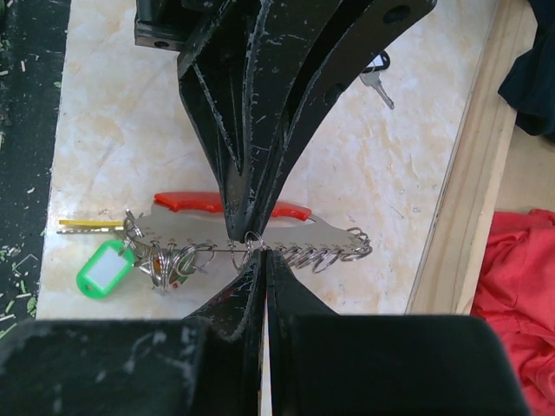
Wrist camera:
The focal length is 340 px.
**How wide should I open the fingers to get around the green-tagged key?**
about 2.2 cm

